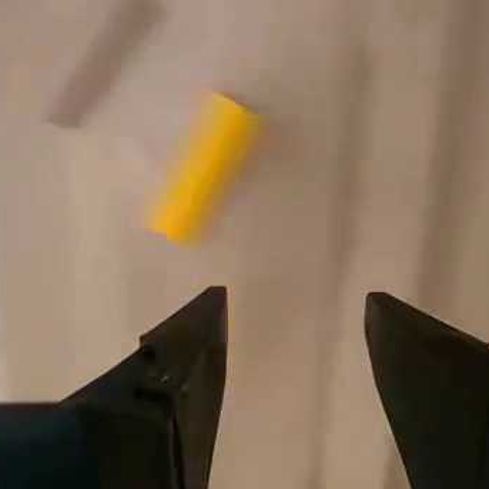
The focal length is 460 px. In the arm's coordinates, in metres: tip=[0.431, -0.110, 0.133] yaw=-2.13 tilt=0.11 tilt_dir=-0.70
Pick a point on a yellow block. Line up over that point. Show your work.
Yellow block: at (204, 166)
Spot straight below the gripper: (277, 211)
Offset right in the picture: about -0.038 m
Offset up in the picture: about 0.026 m
Picture right, in the arm's axes = (cos(yaw), sin(yaw)) = (cos(-2.13), sin(-2.13)) = (-0.531, -0.848)
Picture up, in the arm's axes = (-sin(yaw), cos(yaw)) = (0.848, -0.531)
Move = offset right * picture right + offset up * picture up = -0.038 * (-0.531, -0.848) + 0.026 * (0.848, -0.531) = (0.042, 0.018) m
Goal = tip + move = (0.431, -0.110) + (0.042, 0.018) = (0.473, -0.092) m
Length of the move = sqrt(0.042^2 + 0.018^2) = 0.046 m
Lined up before the move (within 0.02 m)? 0.046 >= 0.02, so no
